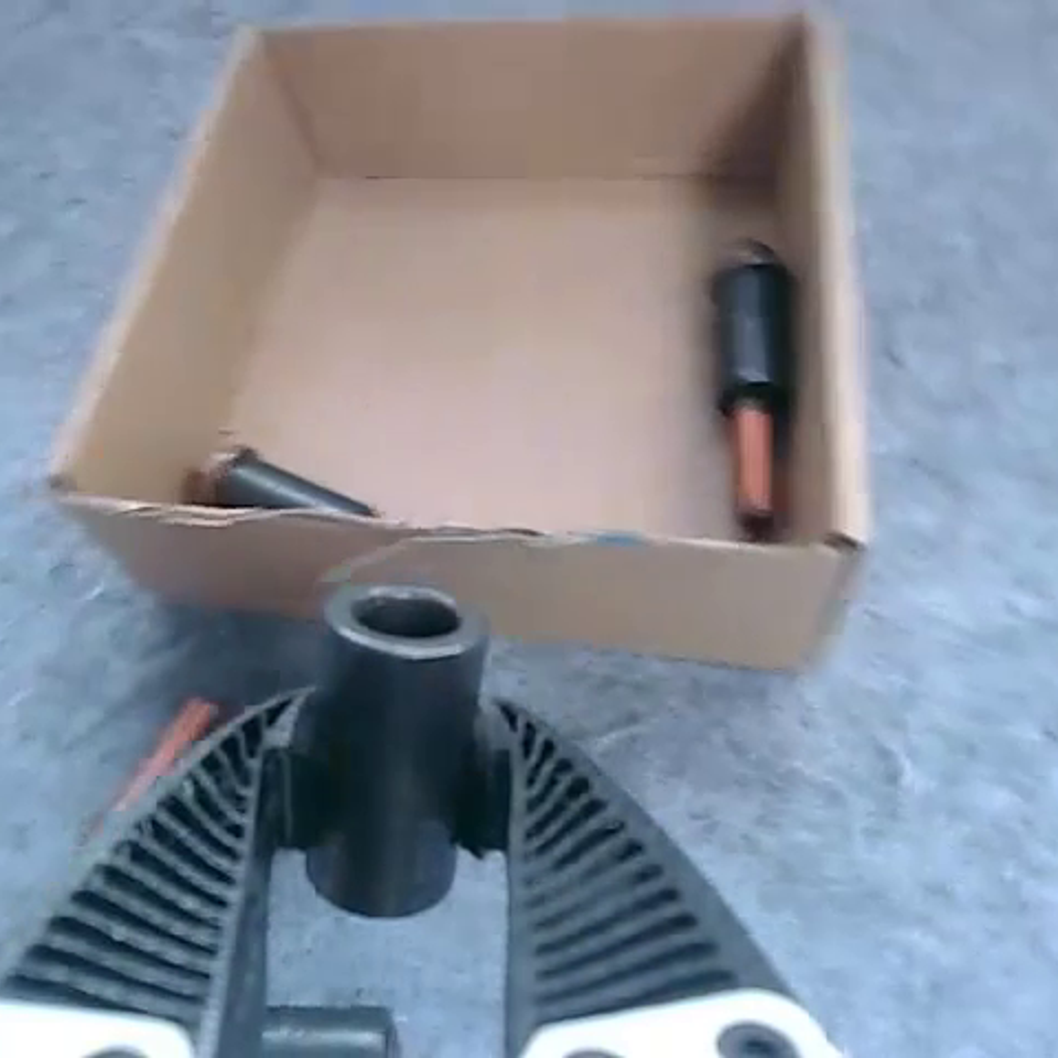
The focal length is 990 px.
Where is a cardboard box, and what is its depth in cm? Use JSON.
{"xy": [424, 281], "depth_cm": 28.0}
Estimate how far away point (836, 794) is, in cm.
19.2
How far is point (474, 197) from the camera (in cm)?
29.4
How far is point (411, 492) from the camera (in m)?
0.242
